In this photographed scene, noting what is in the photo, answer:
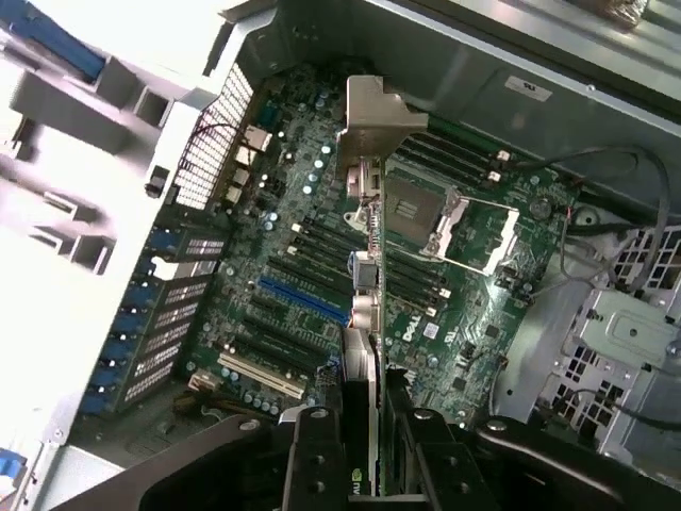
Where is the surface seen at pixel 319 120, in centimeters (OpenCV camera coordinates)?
(-1.9, -13.3, 39.7)

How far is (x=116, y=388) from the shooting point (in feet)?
0.977

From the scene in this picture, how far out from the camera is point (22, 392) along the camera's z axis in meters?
0.428

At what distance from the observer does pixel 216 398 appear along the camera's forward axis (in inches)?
15.02

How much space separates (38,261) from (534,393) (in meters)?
0.517

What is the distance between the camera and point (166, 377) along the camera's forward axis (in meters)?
0.390

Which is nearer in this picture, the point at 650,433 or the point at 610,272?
the point at 650,433

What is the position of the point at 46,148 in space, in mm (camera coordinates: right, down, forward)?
(-296, -113, 419)

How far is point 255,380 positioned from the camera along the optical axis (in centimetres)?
40.2

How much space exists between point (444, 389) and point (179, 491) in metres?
0.352

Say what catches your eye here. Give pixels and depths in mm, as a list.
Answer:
- empty socket (452, 224): 384 mm
- board (298, 266): 400 mm

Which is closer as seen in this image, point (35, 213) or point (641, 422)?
point (641, 422)

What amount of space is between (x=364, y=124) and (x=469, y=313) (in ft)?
1.014

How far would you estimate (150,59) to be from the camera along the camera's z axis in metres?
0.420

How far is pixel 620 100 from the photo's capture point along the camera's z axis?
244 mm

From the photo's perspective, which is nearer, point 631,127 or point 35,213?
point 631,127

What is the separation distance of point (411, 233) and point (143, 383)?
265 mm

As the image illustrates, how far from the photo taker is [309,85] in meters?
0.396
